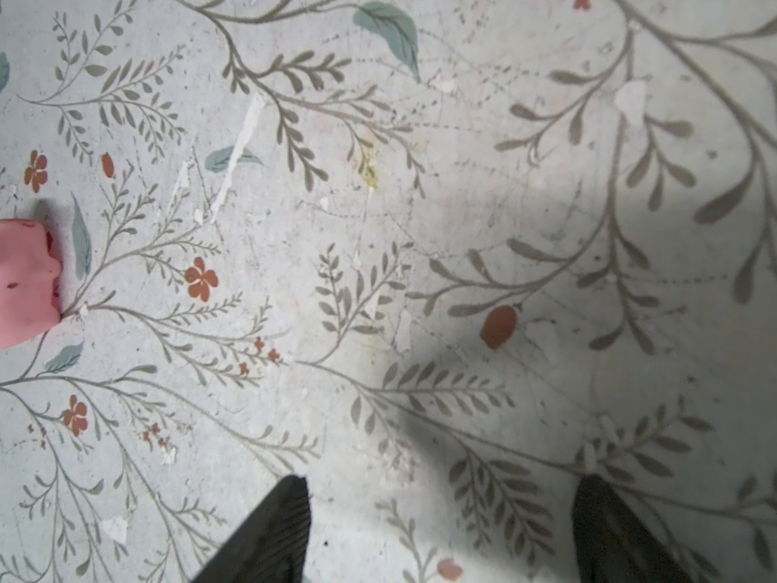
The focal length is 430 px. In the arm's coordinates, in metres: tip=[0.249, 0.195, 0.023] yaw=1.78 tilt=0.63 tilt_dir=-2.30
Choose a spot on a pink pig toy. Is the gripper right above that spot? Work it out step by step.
Pink pig toy: at (3, 269)
Where the gripper would land: (460, 471)
Error right in the image ≈ -0.168 m
Error up in the image ≈ 0.048 m
Image right, in the arm's axes = (cos(yaw), sin(yaw)) = (cos(1.78), sin(1.78)) = (-0.208, 0.978)
Image up, in the arm's axes = (-sin(yaw), cos(yaw)) = (-0.978, -0.208)
Move = error right * image right + error up * image up = -0.168 * (-0.208, 0.978) + 0.048 * (-0.978, -0.208) = (-0.012, -0.174) m
Target = tip + move = (0.249, 0.195) + (-0.012, -0.174) = (0.237, 0.021) m
Length of the move = sqrt((-0.012)^2 + (-0.174)^2) = 0.174 m
Lined up (within 0.02 m)? 0.174 >= 0.02, so no
